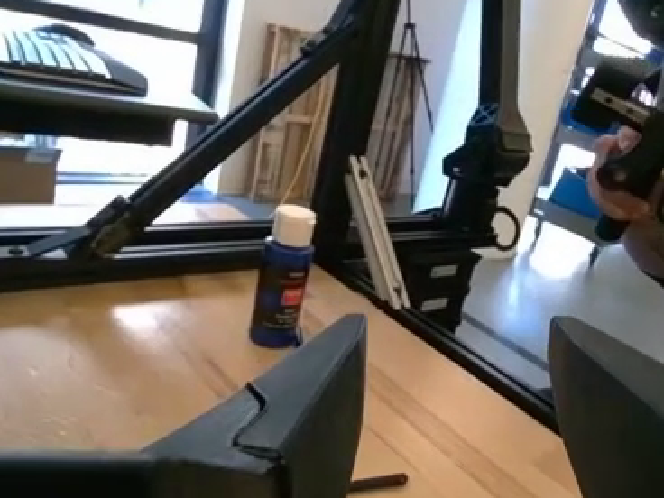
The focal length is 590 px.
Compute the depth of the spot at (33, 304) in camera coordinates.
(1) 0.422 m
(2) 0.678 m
(1)
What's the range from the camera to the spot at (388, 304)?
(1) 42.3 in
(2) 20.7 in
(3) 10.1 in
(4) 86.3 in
(2)
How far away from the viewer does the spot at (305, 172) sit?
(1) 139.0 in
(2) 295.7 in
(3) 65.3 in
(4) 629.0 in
(1)
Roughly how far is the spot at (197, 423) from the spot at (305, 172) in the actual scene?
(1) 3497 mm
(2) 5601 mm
(1)
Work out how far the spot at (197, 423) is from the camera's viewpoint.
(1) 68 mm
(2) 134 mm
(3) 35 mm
(1)
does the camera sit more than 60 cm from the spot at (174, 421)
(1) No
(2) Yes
(1)
